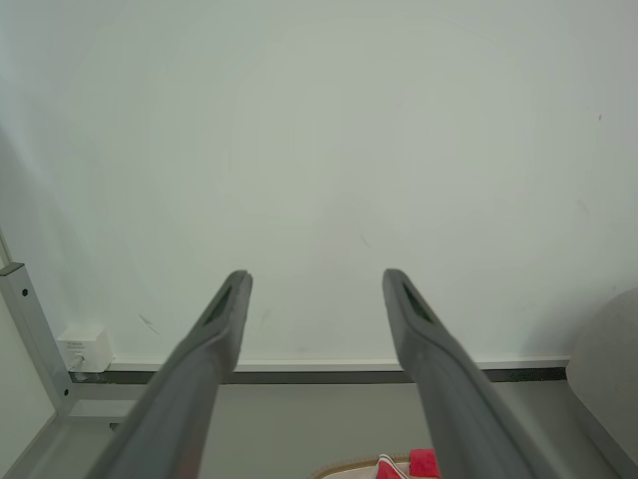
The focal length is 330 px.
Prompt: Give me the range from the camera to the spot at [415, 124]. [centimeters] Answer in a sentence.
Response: From where the picture was taken, the spot at [415, 124] is about 57.0 cm away.

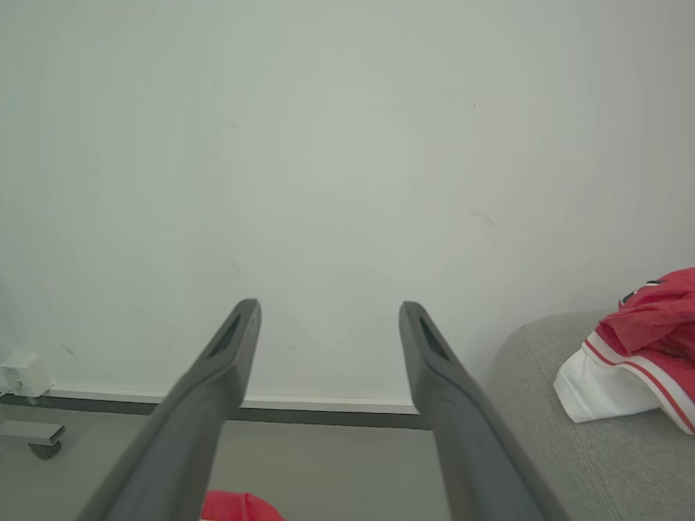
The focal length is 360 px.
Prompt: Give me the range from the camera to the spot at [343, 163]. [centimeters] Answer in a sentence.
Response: From where the picture was taken, the spot at [343, 163] is about 56.0 cm away.

